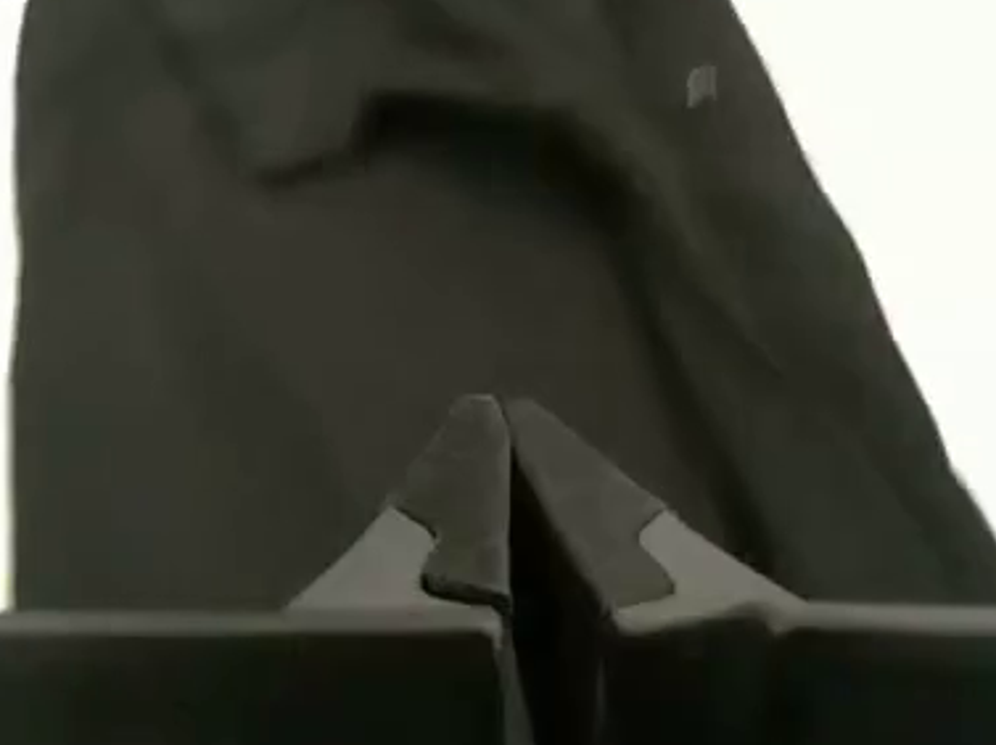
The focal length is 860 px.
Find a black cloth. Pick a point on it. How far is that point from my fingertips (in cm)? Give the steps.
Where the fingertips would meet: at (494, 438), depth ≈ 10.9 cm
Black cloth: at (416, 178), depth ≈ 25.7 cm
Ahead = object depth - fingertip depth = 25.7 - 10.9 = 14.8 cm
Right of the fingertips ≈ -0.9 cm
Down from the fingertips ≈ -5.3 cm
Total distance = √(ahead² + right² + down²) = √(14.8² + (-0.9)² + (-5.3)²) = 15.7 cm
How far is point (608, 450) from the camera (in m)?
0.208
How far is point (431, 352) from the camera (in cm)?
23.0
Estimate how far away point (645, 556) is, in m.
0.066
